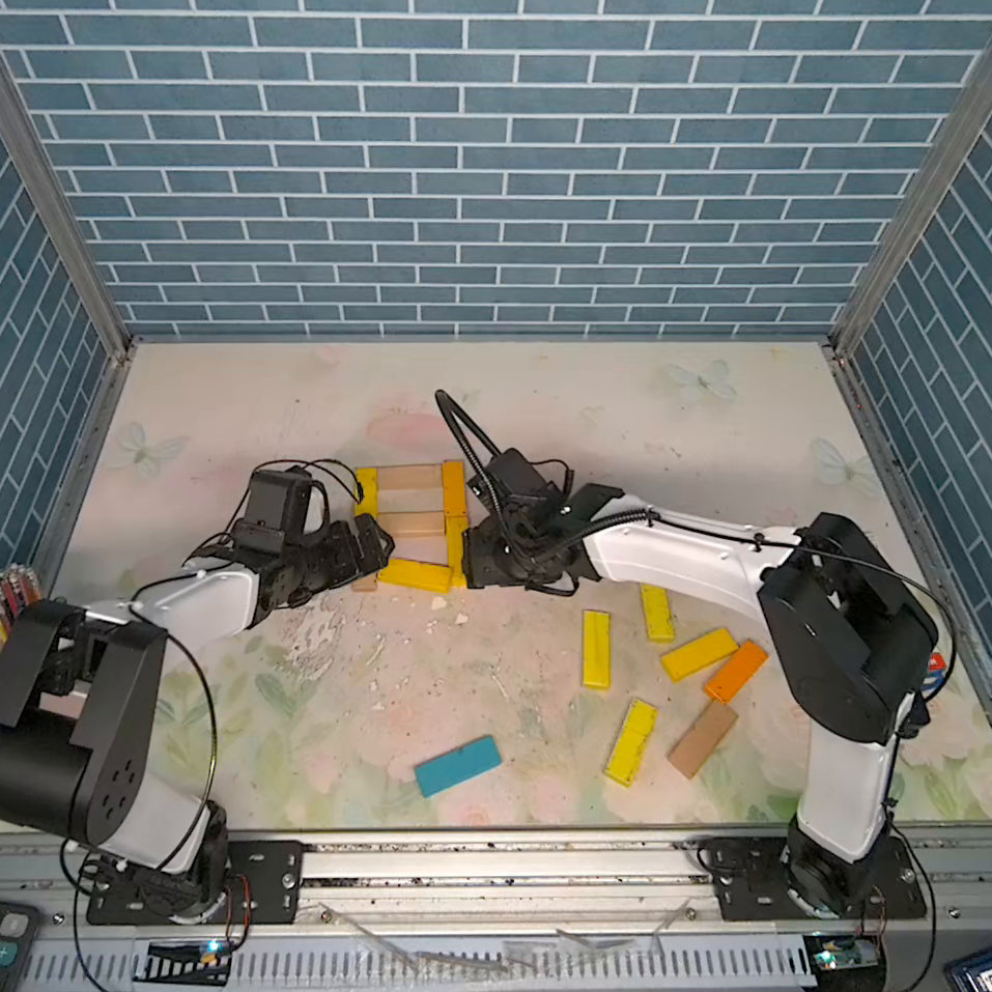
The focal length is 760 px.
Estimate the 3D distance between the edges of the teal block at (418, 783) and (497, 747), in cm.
9.2
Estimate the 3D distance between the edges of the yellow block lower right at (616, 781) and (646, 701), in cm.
9.0
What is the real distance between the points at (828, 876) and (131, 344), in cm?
115.7
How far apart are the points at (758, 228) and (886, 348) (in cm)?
29.4
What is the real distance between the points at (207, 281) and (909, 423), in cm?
107.3
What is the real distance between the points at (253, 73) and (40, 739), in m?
0.77
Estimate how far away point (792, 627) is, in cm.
49.2
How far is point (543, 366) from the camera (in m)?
1.21
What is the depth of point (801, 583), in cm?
50.4
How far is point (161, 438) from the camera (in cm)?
110.9
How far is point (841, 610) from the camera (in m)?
0.56
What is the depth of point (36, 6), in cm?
87.3
